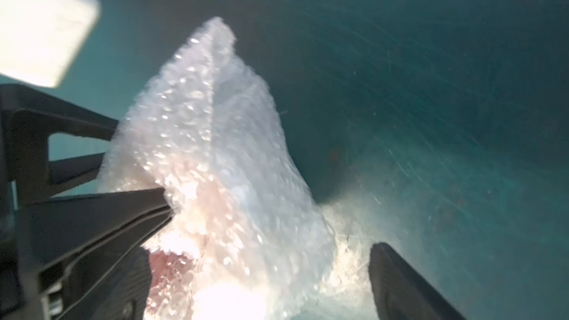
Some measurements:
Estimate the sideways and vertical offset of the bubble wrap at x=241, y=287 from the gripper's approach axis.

0.5 centimetres left, 2.9 centimetres down

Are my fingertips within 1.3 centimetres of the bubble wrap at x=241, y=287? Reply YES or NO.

NO

